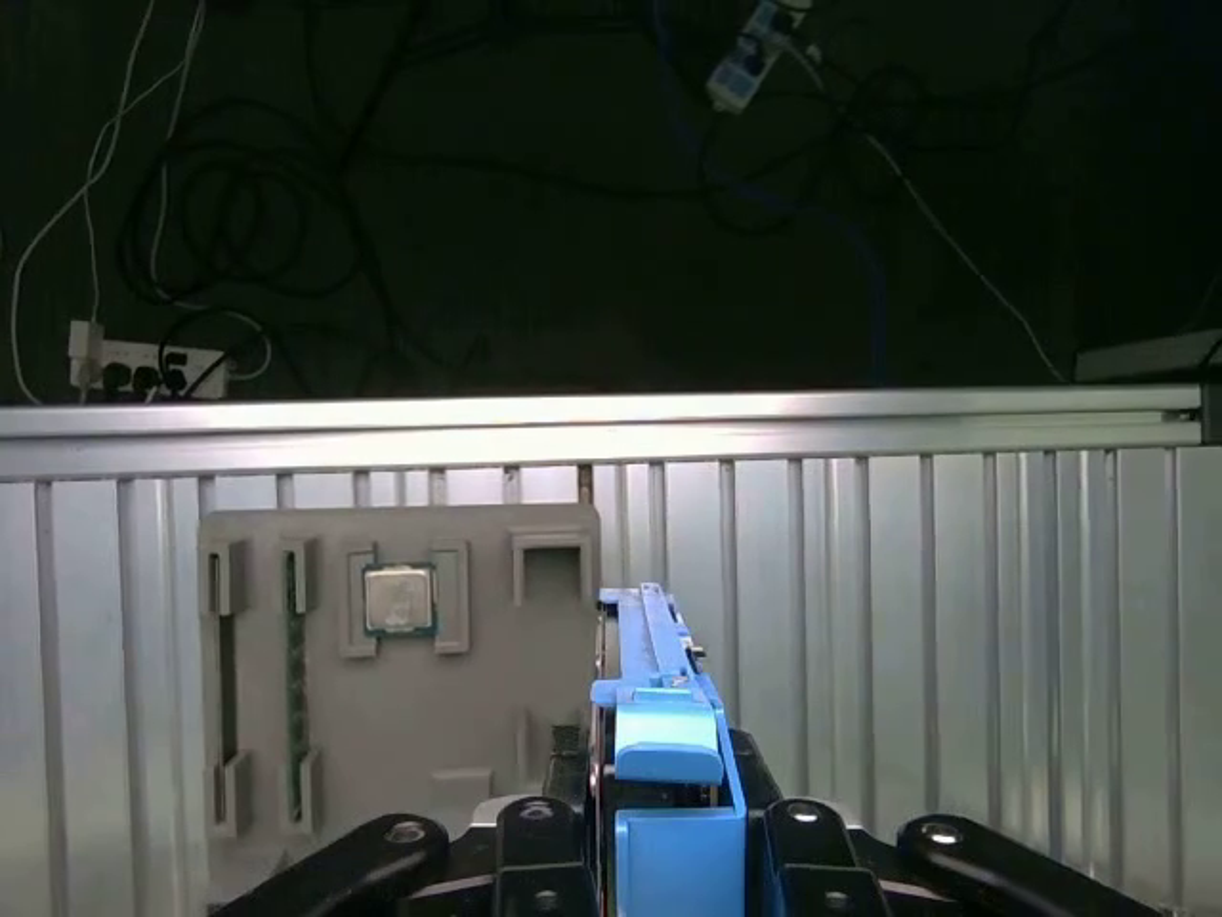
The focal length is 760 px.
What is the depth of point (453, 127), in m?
1.22
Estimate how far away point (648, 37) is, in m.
1.25
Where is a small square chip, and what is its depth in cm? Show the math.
Location: (396, 591)
Opposite edges: (400, 564), (400, 635)
Span in pixels = 635 - 564 = 71 px
Physical span ~ 3.6 cm
Distance from the camera = focal length * physical span / span in pixels = 760 * 3.6 / 71 = 38.5 cm
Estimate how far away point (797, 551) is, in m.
0.43
